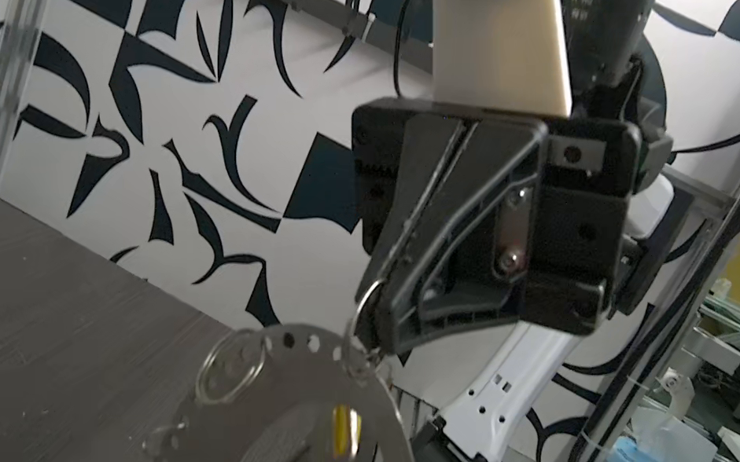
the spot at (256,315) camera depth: 843 millimeters
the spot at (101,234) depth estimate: 856 millimeters
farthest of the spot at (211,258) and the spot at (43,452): the spot at (211,258)
